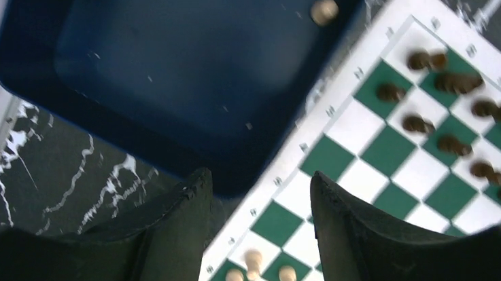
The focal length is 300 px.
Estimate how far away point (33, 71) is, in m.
0.210
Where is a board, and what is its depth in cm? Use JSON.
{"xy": [349, 142], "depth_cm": 24.6}
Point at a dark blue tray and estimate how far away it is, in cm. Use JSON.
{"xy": [175, 60], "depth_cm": 23.0}
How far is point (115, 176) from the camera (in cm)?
25.6
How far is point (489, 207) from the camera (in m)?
0.261
